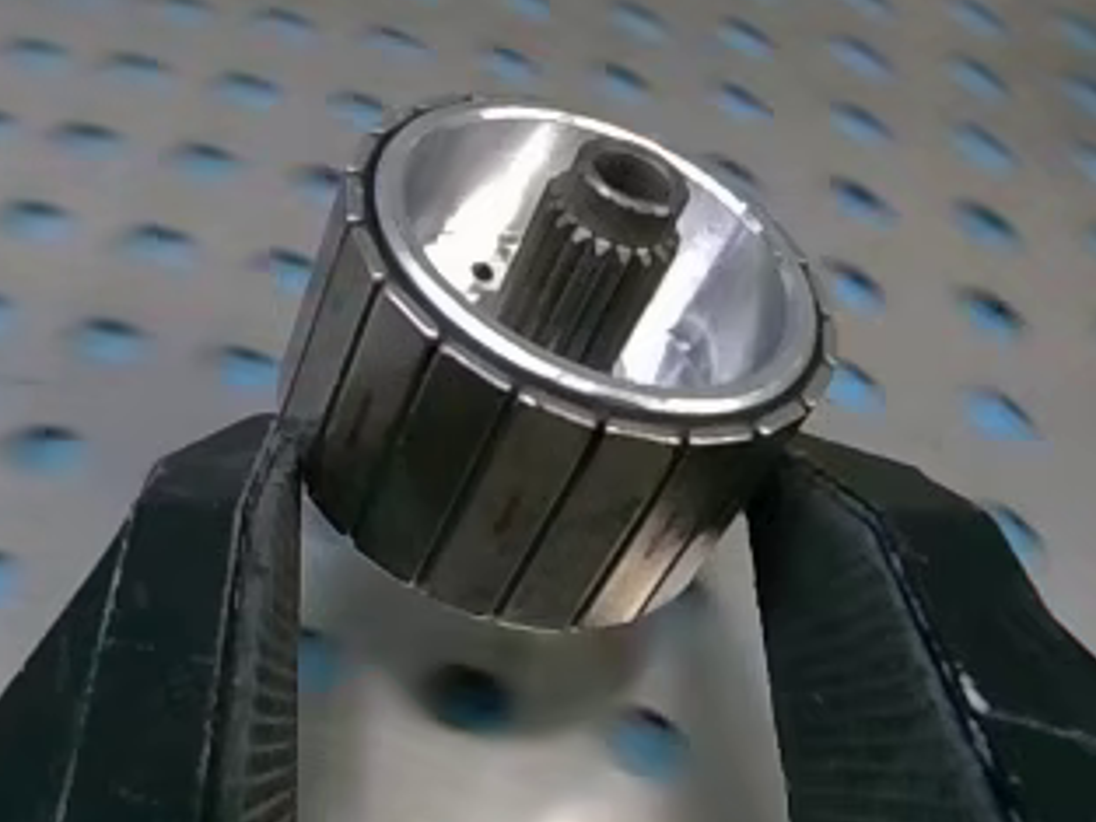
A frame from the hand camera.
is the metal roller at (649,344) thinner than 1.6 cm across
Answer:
no
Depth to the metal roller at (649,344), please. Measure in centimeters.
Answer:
10.1 cm
